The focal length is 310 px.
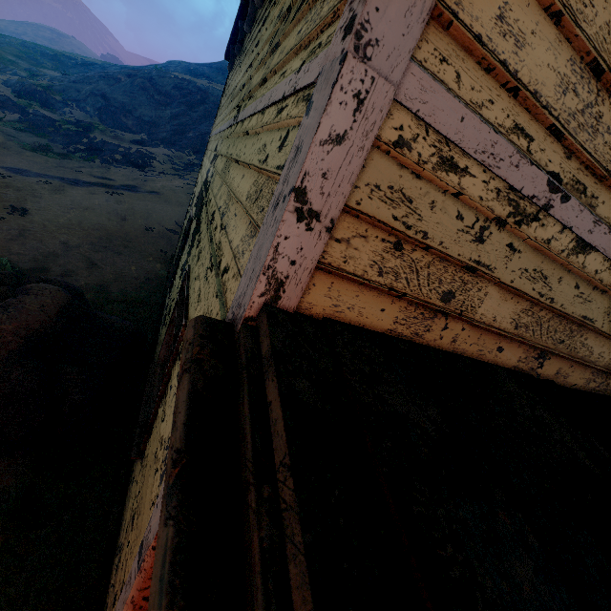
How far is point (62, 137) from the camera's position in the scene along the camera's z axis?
23219 mm

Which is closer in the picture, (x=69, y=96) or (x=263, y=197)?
(x=263, y=197)

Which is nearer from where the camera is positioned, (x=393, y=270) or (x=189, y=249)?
(x=393, y=270)

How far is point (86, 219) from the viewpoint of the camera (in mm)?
12375

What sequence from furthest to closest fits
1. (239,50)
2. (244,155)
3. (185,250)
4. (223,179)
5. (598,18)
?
(239,50) → (185,250) → (223,179) → (244,155) → (598,18)

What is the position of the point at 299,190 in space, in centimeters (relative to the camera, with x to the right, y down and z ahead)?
(-2, -34, 91)

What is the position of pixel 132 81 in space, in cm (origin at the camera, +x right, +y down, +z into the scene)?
(-1780, -2299, 3138)

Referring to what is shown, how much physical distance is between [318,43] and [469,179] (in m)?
0.77

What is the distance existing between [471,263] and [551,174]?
1.47ft

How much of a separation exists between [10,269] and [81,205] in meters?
7.14

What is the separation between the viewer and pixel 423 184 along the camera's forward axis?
1.07 metres

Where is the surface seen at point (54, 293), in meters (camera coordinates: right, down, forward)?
(-3.88, -0.18, 4.73)

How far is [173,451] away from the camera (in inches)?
29.1

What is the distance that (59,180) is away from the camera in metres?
14.8

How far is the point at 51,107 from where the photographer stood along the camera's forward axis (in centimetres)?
2617

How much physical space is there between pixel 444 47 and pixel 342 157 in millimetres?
435

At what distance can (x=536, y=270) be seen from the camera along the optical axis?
1.43 m

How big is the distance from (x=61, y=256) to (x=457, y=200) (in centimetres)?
1163

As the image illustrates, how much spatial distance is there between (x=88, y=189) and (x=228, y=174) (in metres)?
16.5

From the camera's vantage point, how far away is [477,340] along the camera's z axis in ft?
5.04

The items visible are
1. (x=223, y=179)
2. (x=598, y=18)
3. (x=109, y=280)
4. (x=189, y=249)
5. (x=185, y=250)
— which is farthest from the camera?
(x=109, y=280)

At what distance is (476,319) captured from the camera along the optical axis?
145 centimetres

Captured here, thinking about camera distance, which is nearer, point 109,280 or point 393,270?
point 393,270
